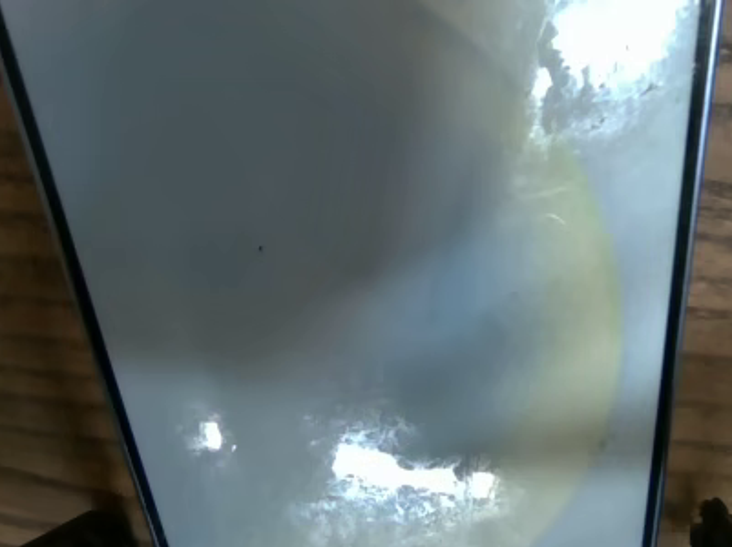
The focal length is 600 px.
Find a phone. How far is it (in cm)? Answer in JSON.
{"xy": [369, 185], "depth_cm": 7.5}
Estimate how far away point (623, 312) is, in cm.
8.4
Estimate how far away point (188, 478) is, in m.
0.092
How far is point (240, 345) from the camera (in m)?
0.083
